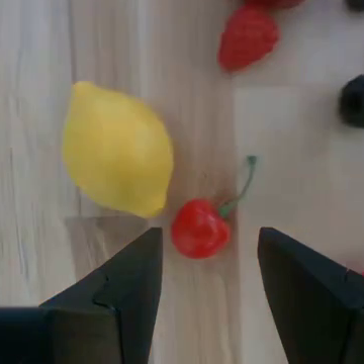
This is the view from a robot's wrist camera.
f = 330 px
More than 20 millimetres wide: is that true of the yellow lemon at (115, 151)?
yes
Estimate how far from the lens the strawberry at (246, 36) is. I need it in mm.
136 millimetres
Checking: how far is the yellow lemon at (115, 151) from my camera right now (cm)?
12 centimetres
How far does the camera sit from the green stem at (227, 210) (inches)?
6 inches
